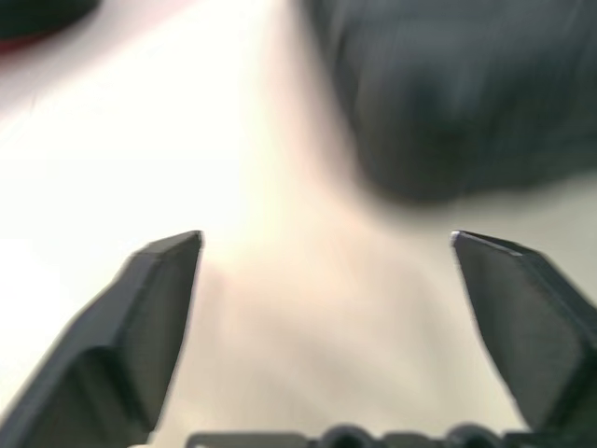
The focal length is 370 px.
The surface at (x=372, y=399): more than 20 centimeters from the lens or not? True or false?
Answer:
false
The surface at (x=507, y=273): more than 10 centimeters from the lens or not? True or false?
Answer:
false
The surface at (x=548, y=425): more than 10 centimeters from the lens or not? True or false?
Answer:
false
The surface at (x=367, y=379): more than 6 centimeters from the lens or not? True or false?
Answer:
true
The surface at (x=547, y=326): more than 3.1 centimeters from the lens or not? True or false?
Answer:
true
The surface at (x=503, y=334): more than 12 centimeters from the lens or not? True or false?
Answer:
false
